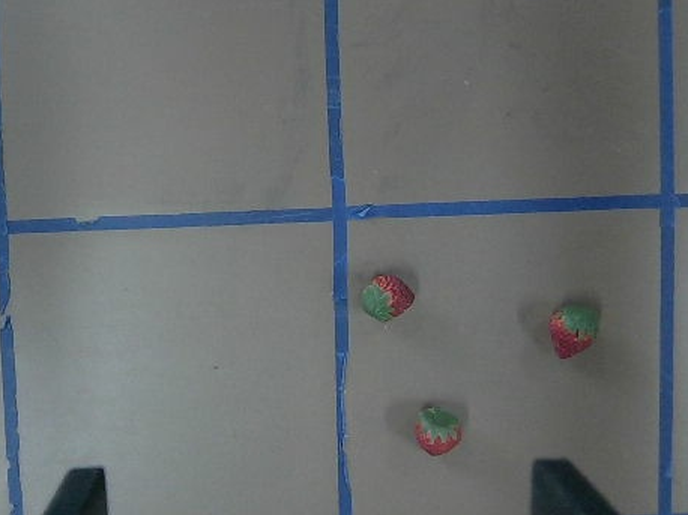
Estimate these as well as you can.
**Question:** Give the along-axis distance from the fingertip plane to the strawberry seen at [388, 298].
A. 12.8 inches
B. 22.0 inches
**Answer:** A

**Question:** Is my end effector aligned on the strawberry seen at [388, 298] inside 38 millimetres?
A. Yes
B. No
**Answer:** B

